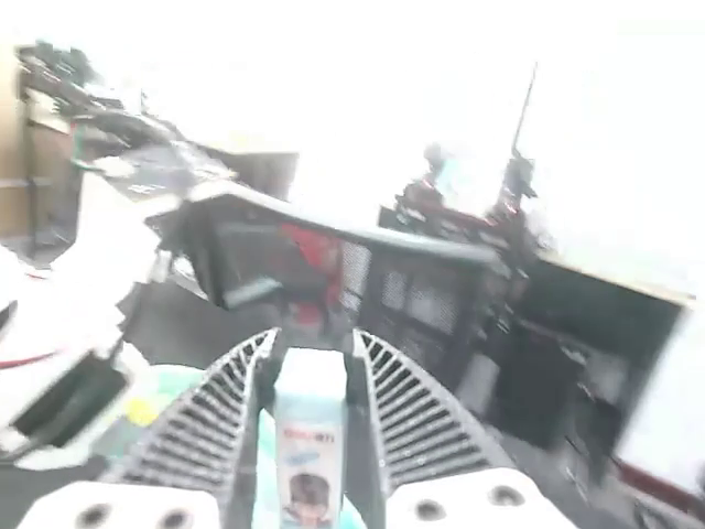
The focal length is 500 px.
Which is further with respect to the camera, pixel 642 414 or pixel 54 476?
pixel 642 414

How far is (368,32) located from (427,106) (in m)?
0.376

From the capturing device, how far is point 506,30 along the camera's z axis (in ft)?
5.381

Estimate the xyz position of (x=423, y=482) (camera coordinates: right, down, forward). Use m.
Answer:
(0.012, 0.035, 0.078)

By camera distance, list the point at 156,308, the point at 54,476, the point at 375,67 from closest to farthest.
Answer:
the point at 54,476 → the point at 156,308 → the point at 375,67

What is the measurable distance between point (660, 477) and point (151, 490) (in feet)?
6.847

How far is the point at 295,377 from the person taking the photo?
117mm

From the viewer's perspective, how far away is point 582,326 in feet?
5.085

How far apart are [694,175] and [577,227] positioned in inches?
13.09

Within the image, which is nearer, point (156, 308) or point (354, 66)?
point (156, 308)

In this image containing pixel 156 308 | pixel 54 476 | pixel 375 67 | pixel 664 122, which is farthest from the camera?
pixel 375 67

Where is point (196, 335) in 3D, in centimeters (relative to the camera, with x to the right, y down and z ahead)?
(-18.0, 9.4, 60.6)

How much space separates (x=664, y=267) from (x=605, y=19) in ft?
2.461

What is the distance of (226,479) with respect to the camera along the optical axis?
0.266ft

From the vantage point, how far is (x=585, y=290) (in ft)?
4.924

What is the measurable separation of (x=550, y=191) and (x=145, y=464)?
1695mm

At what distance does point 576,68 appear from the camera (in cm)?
153.3

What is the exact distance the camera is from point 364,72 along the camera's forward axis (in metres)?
1.933

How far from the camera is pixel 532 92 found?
63.61 inches

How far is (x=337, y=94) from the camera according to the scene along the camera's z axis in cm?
199.7

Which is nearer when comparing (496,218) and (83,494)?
(83,494)

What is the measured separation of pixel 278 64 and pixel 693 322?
5.849 feet

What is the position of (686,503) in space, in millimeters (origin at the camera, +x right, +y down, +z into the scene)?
(1101, 792, 1602)
